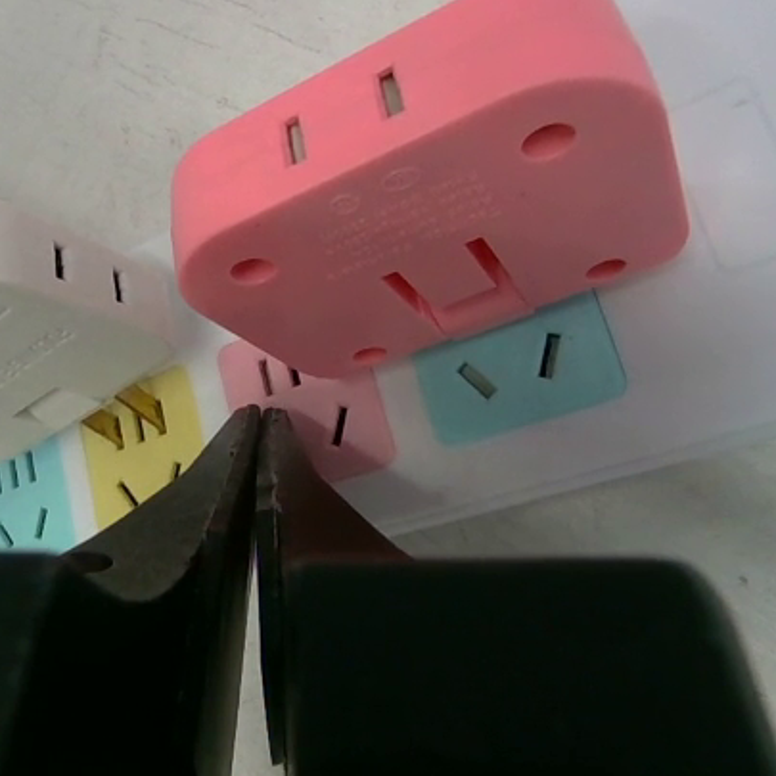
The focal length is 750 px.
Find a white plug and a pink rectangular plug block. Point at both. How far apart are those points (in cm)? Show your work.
White plug: at (35, 322), depth ≈ 13.0 cm
Pink rectangular plug block: at (474, 171), depth ≈ 9.0 cm
Offset in the image plane ≈ 6.9 cm
Depth offset = 13.0 - 9.0 = 4.0 cm
Distance = sqrt(offset in the image plane^2 + depth offset^2) = sqrt(6.9^2 + 4.0^2) = 8.0 cm
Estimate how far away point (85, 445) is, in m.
0.181
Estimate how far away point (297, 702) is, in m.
0.031
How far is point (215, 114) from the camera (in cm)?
20.7
